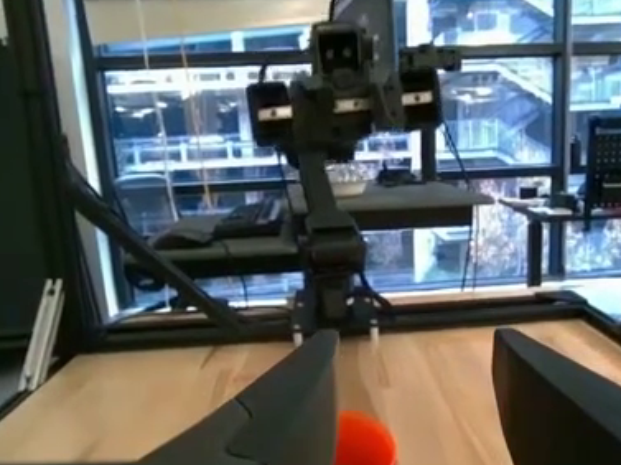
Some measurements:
Input: sideways + vertical offset from gripper axis to the red bowl at x=364, y=462
Give it in centimeters. No need to be exact.
Output: 2 left / 20 down
Input: How far forward must the end effector still travel before its fingertips draw level with the red bowl at x=364, y=462? Give it in centimeters. No need to be exact.
Output: 20
